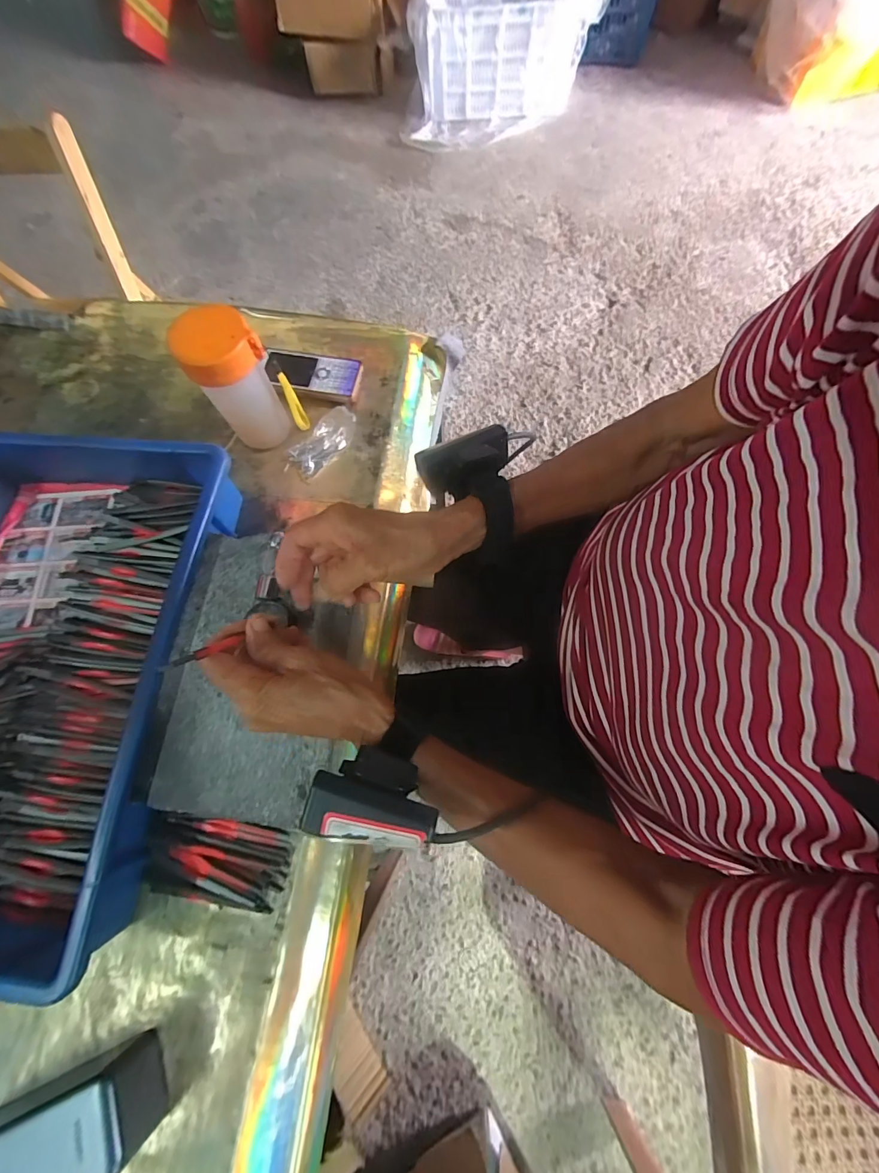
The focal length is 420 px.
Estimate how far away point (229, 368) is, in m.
0.398
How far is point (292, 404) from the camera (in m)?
0.447
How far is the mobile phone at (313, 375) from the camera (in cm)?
50.7
